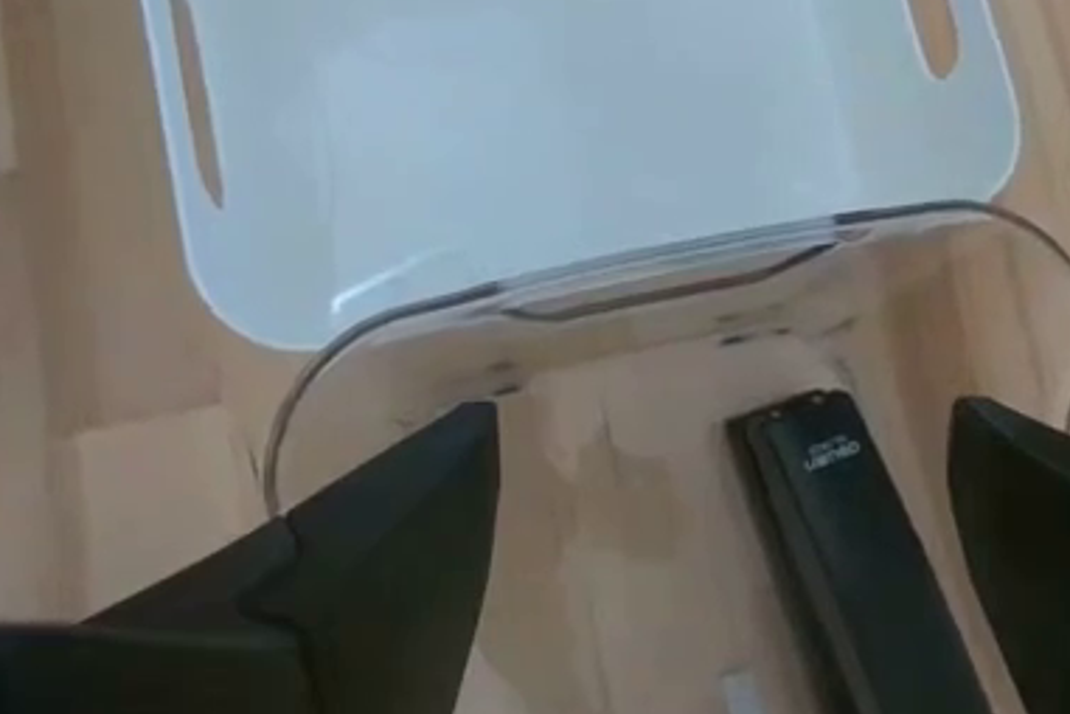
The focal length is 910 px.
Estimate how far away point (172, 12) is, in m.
0.206
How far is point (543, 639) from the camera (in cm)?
26.3
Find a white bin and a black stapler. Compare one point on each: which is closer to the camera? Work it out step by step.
White bin: pixel (557, 37), depth ≈ 28.7 cm
Black stapler: pixel (838, 586), depth ≈ 23.6 cm
Depths: 23.6 < 28.7
Closer: black stapler
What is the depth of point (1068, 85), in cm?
32.4
